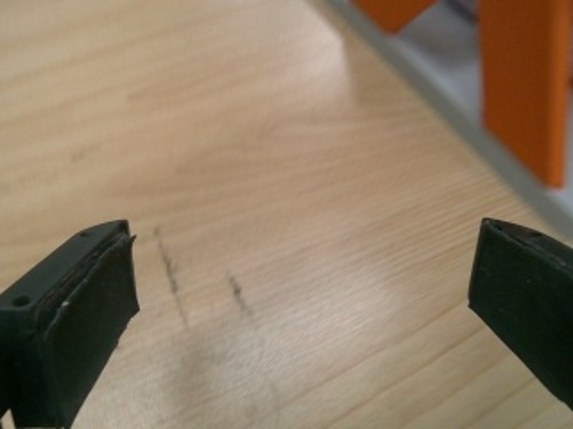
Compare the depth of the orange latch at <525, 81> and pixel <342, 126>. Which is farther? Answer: Pixel <342, 126>.
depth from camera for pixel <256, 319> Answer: 5 inches.
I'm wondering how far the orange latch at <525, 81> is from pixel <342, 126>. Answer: 3 inches.
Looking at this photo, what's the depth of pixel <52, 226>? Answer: 6 inches.
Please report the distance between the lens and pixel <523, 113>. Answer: 6 inches.
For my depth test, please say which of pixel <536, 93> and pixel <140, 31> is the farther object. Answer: Pixel <140, 31>.
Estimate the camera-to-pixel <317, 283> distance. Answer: 6 inches.
